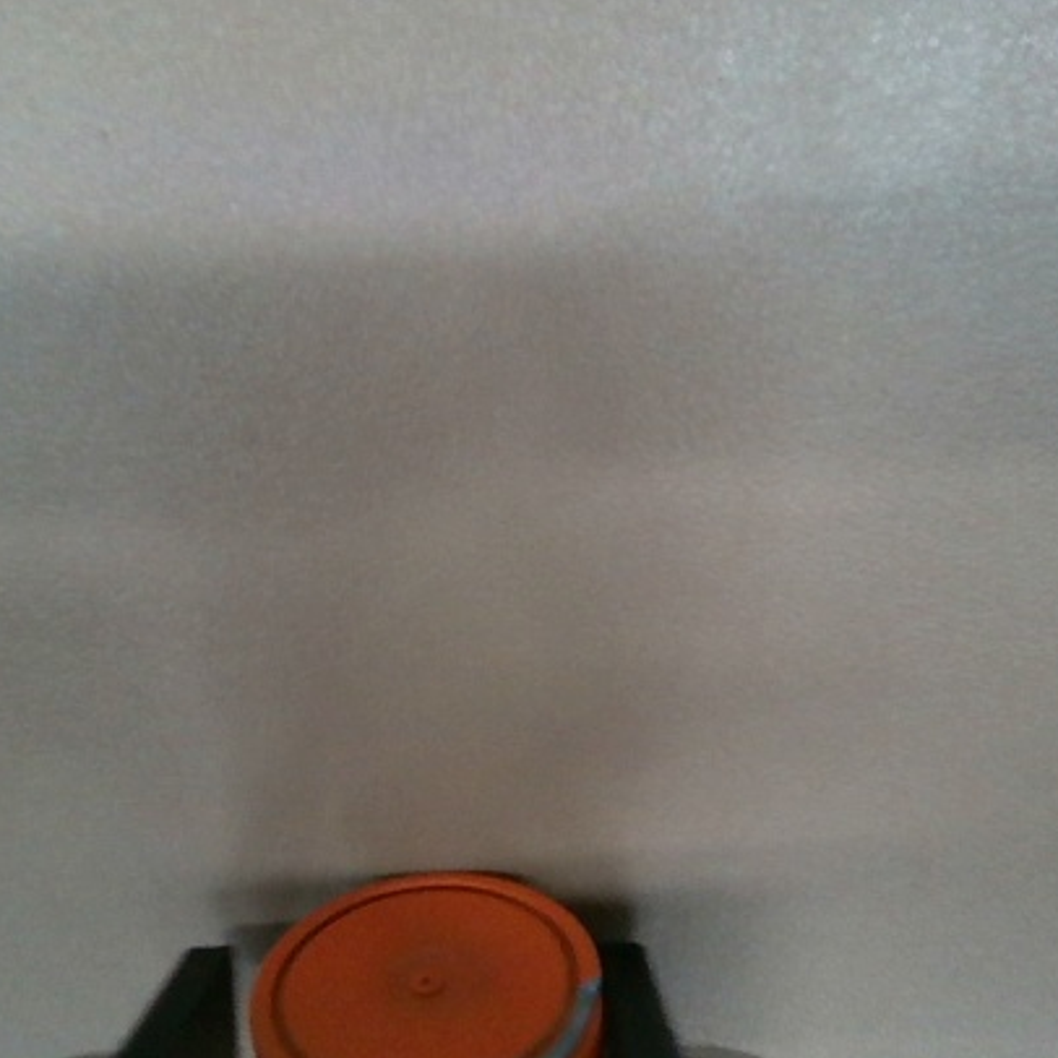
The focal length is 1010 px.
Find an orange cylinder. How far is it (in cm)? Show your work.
Position in the image: (428, 1020)
Endpoints: (256, 1050), (600, 1050)
Size in the image = 600 - 256 = 344 px
Actual size: about 4.1 cm
Distance = focal length * actual size / size in the image = 1010 * 4.1 / 344 = 12.0 cm
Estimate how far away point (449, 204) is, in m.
0.11
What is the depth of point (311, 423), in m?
0.12
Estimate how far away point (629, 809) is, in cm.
14.1
